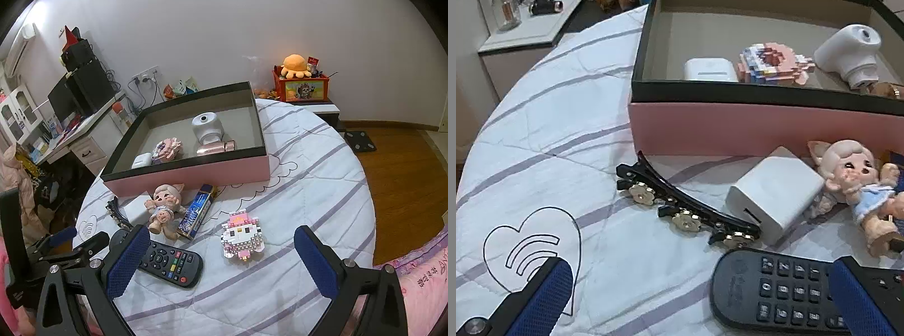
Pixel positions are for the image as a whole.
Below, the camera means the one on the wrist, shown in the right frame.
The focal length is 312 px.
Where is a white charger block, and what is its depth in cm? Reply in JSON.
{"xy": [774, 194], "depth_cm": 17.1}
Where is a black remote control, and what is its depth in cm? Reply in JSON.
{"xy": [786, 297], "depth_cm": 14.1}
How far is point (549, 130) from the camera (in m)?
0.21
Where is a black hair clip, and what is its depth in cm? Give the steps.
Position in the image: (685, 204)
Endpoints: (617, 165), (749, 245)
Size in pixels = sqrt((749 - 617)^2 + (245 - 165)^2) = 154 px
Actual size ≈ 9.1 cm
Distance from the camera = focal length * actual size / size in pixels = 312 * 9.1 / 154 = 18.4 cm
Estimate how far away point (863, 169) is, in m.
0.17
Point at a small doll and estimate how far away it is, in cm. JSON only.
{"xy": [862, 186], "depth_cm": 16.4}
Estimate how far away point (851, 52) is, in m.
0.24
